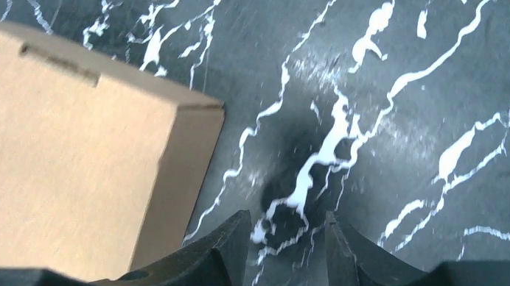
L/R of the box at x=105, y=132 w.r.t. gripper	left
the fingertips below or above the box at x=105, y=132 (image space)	below
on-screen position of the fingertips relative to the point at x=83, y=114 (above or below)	below
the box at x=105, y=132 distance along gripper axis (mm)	7
